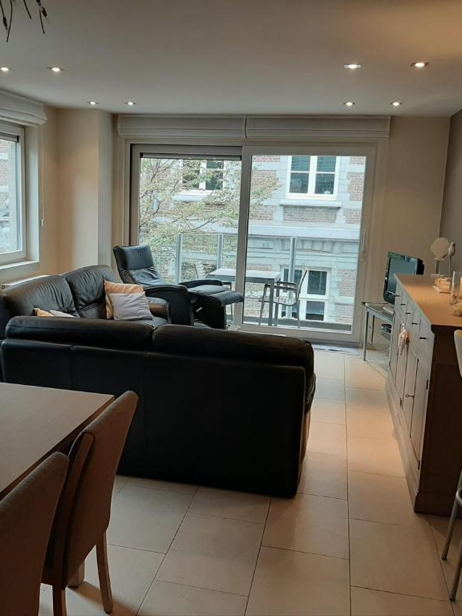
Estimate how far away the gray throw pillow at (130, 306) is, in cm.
527.3
